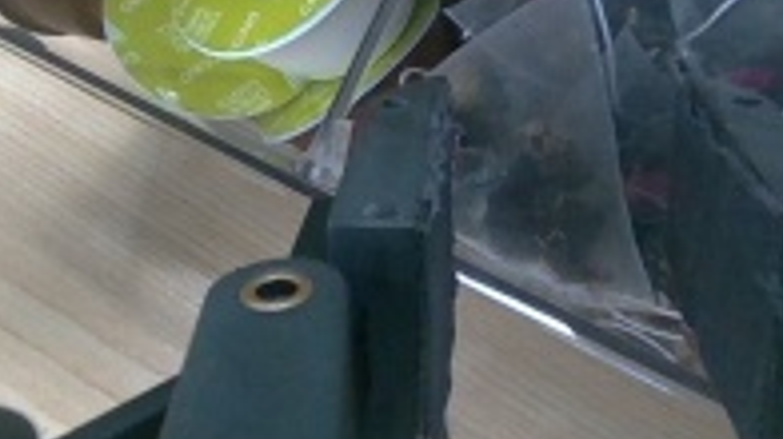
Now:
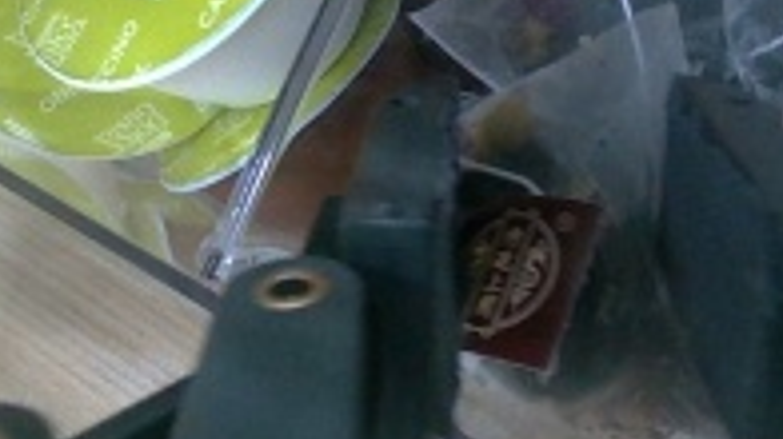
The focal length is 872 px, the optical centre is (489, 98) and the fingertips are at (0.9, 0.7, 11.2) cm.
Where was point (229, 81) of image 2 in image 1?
[318, 54]
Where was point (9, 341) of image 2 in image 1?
[136, 272]
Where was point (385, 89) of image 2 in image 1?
[426, 67]
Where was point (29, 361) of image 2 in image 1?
[152, 286]
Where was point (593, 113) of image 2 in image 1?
[571, 77]
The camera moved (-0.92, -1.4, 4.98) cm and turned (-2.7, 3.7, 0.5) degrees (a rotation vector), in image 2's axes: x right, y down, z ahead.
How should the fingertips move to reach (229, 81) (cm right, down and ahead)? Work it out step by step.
Match in image 1: (318, 54)
Lens distortion: small
Without the rotation = (318, 54) rotated by (2.7, -3.7, -0.5) degrees = (257, 13)
Disparity in y = 13 − 81 = -68 px
Pixels from centre = 13 − 98 = -85 px
Depth = (focal length × move down − pixels from centre × move ahead) ÷ disparity = (872 × (-1.4) − (-85) × 4.98) ÷ (-68) = (-1220.8 − (-423.3)) ÷ (-68) = -797.5 ÷ (-68) = 11.7 cm
Right of the camera = (x − centre x) × depth ÷ focal length = (229 − 489) × 11.7 ÷ 872 = -3.5 cm
Down from the camera = (y − centre y) × depth ÷ focal length = (81 − 98) × 11.7 ÷ 872 = -0.2 cm
From the fingertips = (right, down, depth) − fingertips = (-3.5, -0.2, 11.7) − (0.9, 0.7, 11.2) = (-4.4, -0.9, 0.5) cm
If I closed now, would that point be between the fingertips? maybe
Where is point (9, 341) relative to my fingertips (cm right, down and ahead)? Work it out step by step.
Match in image 1: (136, 272)
Lens distortion: small
Without the rotation = (136, 272) rotated by (2.7, -3.7, -0.5) degrees = (73, 237)
Disparity in y = 237 − 341 = -104 px
Pixels from centre = 237 − 98 = 139 px
Depth = (focal length × move down − pixels from centre × move ahead) ÷ disparity = (872 × (-1.4) − 139 × 4.98) ÷ (-104) = (-1220.8 − 692.22) ÷ (-104) = -1913.02 ÷ (-104) = 18.4 cm
Right of the camera = (x − centre x) × depth ÷ focal length = (9 − 489) × 18.4 ÷ 872 = -10.1 cm
Down from the camera = (y − centre y) × depth ÷ focal length = (341 − 98) × 18.4 ÷ 872 = 5.1 cm
From the fingertips = (right, down, depth) − fingertips = (-10.1, 5.1, 18.4) − (0.9, 0.7, 11.2) = (-11.0, 4.4, 7.2) cm
If I closed now, would that point be between the fingertips? no
